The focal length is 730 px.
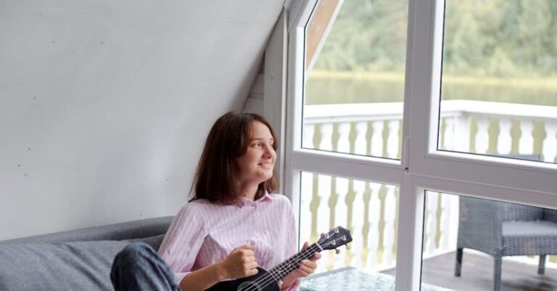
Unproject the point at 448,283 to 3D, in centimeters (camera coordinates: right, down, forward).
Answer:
(59, 48, 254)

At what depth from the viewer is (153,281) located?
1700mm

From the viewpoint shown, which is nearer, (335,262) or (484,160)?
(484,160)

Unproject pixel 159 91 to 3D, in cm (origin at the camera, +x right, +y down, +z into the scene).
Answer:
(-43, -19, 260)

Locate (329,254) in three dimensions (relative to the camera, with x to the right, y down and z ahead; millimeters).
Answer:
(213, 453, 3033)

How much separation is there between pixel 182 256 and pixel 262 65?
1.09 meters

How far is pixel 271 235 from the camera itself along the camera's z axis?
7.61 feet

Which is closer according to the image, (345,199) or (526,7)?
(526,7)

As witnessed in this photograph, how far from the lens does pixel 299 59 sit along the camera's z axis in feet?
9.41

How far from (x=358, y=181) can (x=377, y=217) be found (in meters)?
0.31

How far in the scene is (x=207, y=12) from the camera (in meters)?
2.54

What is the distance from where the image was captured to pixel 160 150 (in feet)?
8.95

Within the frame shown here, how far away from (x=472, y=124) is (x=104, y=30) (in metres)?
1.24

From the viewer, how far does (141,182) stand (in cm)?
269

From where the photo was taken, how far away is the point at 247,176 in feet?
7.48

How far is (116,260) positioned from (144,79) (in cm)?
96

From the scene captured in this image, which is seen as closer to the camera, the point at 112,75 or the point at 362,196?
the point at 112,75

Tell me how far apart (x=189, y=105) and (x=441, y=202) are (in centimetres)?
99

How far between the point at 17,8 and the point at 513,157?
1.55 m

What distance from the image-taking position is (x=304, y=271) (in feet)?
7.18

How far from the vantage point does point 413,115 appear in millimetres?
2436
